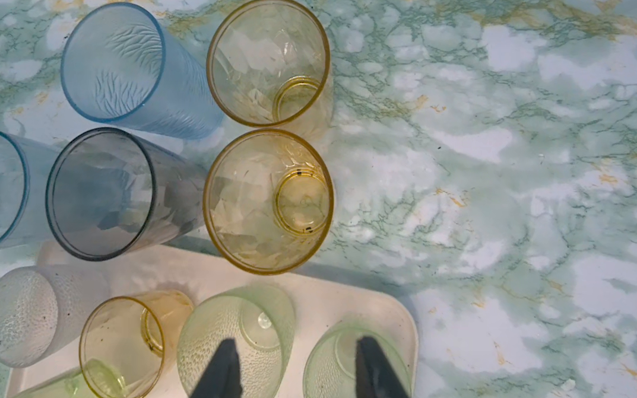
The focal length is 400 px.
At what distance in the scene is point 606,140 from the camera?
35.0 centimetres

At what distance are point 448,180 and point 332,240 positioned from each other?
11.5cm

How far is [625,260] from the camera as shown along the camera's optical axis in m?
0.35

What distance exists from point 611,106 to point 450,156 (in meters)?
0.14

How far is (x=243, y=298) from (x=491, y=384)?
8.58 inches

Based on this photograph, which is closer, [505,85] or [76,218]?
[76,218]

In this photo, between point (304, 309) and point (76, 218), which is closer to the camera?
point (76, 218)

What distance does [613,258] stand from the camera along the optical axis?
0.35 meters

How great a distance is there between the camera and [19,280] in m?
0.33

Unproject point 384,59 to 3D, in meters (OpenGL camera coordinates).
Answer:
(0.065, 0.128, -0.376)

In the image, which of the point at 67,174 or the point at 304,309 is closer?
the point at 67,174

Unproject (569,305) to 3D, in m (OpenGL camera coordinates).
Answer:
(0.202, -0.077, -0.354)

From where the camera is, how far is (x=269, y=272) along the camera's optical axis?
0.25 meters

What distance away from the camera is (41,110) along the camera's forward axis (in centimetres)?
42.9

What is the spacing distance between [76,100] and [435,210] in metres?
0.30

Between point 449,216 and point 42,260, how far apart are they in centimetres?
41.2

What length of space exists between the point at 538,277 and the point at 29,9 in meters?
0.60

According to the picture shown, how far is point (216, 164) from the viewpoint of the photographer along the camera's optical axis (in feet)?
0.84

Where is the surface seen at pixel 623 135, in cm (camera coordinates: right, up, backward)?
(25.5, 5.3, -34.9)

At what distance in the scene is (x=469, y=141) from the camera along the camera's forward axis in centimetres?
36.5

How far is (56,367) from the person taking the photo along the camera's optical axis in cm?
41.4
